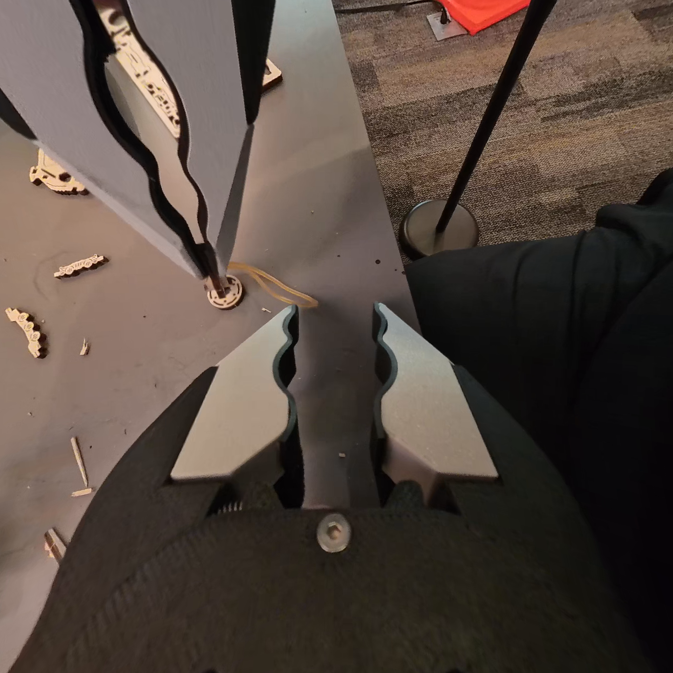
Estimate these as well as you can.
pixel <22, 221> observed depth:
7.7 inches
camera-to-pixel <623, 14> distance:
43.1 inches
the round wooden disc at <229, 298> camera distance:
6.4 inches
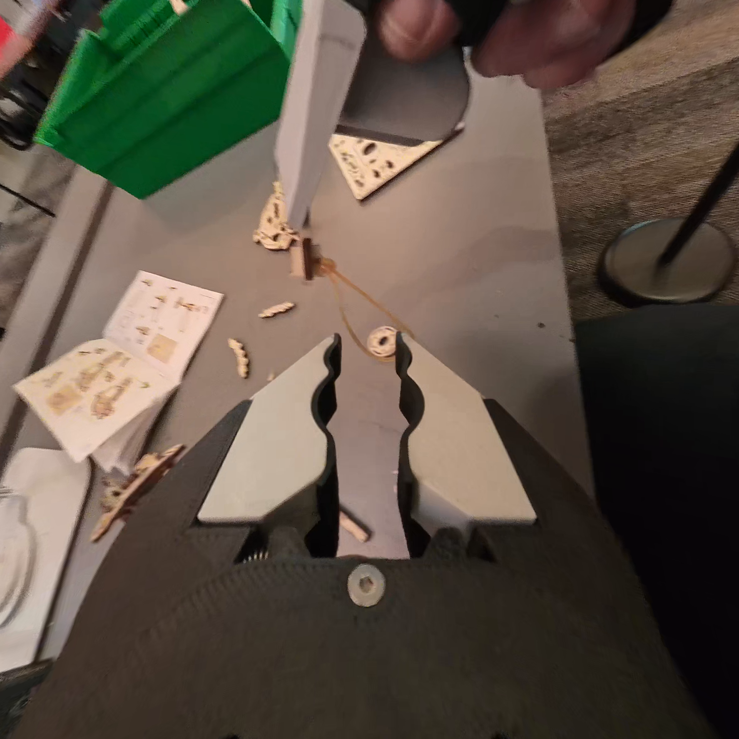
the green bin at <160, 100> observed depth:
12.1 inches
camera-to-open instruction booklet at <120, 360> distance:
12.2 inches
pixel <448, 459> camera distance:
2.9 inches
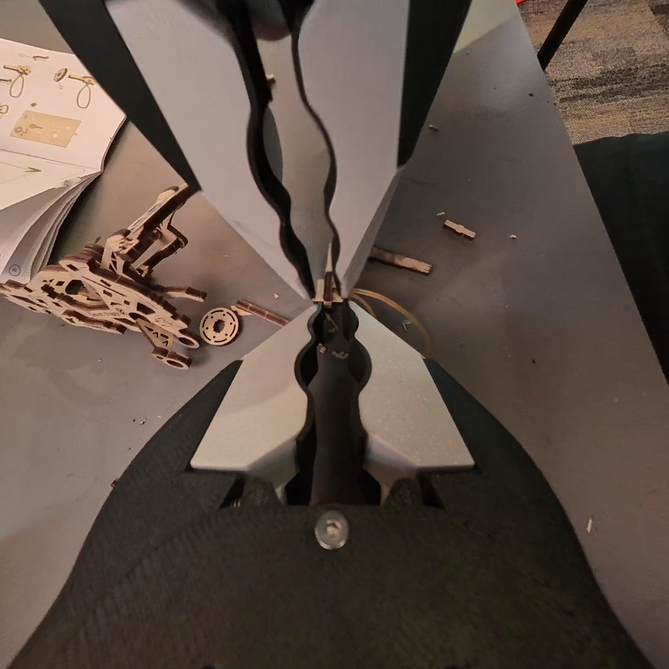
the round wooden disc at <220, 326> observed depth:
6.1 inches
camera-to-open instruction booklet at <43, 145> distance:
7.1 inches
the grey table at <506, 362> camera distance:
5.8 inches
